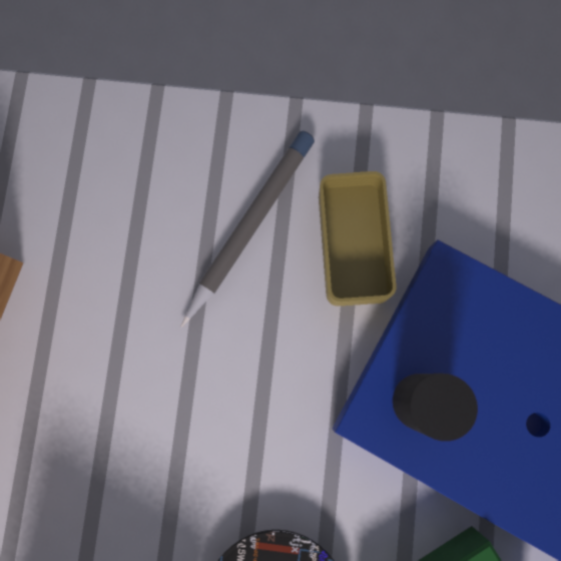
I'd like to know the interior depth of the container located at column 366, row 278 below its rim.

17 millimeters.

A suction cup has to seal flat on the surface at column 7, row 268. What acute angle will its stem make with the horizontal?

0 degrees.

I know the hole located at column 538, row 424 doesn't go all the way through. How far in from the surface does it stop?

11 millimeters.

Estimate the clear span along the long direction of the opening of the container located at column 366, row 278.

61 millimeters.

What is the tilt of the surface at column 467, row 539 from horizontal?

90 degrees.

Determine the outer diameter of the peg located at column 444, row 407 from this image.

26 millimeters.

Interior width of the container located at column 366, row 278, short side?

30 millimeters.

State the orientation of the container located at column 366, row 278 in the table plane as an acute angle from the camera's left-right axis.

86 degrees.

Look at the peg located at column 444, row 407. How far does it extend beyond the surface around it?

45 millimeters.

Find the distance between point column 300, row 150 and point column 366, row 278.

75 millimeters.

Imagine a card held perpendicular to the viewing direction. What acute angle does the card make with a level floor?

9 degrees.

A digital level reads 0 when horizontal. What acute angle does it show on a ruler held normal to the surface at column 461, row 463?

90 degrees.

